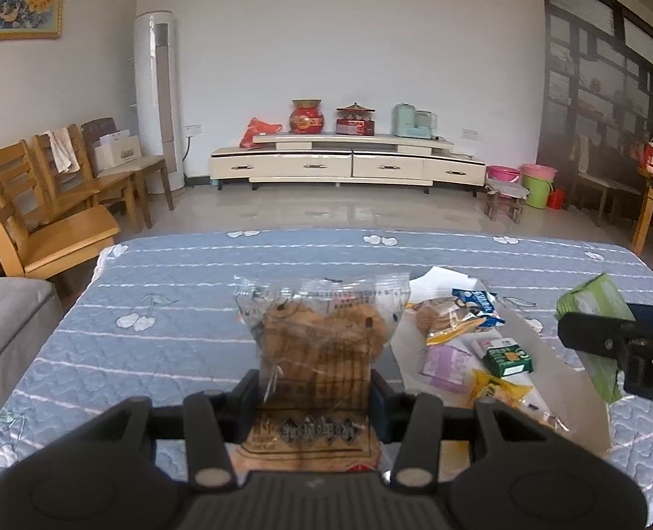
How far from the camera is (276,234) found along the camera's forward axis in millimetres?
657

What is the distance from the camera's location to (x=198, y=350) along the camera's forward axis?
0.367 metres

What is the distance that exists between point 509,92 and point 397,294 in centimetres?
313.8

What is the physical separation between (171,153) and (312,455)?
304.4cm

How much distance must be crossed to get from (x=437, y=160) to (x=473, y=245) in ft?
7.005

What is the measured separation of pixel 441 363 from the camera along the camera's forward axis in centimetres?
32.3

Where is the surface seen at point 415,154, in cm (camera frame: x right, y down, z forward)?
(70.0, -88.0, 256.4)

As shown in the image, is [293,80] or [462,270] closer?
[462,270]

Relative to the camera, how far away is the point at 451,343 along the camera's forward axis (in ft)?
1.136

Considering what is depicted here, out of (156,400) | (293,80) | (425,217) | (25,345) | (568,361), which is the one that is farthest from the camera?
(293,80)

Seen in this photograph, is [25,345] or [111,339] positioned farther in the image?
[25,345]

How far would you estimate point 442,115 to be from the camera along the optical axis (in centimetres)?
254.8

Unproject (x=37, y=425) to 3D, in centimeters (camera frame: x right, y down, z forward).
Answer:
(-31.1, 16.2, 24.0)

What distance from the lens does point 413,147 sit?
8.389 feet

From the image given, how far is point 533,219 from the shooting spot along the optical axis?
223.6cm

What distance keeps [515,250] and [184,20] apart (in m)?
3.135

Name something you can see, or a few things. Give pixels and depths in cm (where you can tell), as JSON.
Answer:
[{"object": "box", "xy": [559, 356]}, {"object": "TV cabinet", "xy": [343, 160], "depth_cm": 256.9}, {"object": "green carton", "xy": [508, 359], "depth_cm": 31.8}]

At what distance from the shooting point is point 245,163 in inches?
103.40
